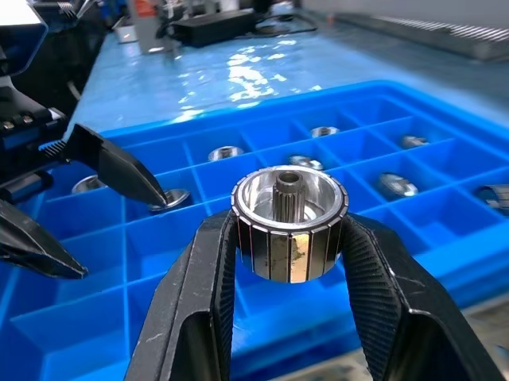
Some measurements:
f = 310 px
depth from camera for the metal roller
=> ~85 millimetres
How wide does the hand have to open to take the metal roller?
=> ~28 millimetres
